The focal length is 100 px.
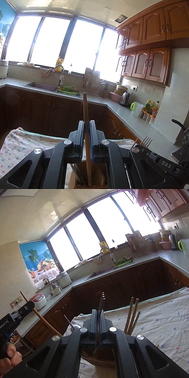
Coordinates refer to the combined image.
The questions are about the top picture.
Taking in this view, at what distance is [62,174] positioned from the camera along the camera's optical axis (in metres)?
0.047

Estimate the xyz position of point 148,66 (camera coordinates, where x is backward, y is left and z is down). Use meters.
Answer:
(-1.028, -0.663, -0.347)

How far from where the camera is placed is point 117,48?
1.646 meters

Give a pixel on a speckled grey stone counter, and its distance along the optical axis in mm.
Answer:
(125,115), 1053 mm

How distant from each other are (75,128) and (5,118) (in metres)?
1.088

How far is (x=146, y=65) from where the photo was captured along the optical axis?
1062 millimetres

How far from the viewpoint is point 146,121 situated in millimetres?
994

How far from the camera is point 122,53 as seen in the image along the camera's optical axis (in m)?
1.644

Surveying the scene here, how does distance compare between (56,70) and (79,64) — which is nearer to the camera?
(56,70)

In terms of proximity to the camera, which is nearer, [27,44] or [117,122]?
[117,122]

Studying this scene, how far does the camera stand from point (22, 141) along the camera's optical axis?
32.3cm

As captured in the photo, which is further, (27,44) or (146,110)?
(27,44)

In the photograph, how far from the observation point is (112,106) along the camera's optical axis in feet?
4.156

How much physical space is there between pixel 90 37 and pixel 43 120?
68.64 inches

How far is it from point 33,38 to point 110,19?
1554mm

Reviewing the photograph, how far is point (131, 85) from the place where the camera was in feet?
5.691

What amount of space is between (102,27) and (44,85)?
5.488 feet

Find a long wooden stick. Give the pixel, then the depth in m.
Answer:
(85, 115), 0.128 m

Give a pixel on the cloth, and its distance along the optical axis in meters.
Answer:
[15,146], 0.275 meters

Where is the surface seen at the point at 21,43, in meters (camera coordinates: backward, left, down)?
(-1.378, 1.431, -1.068)
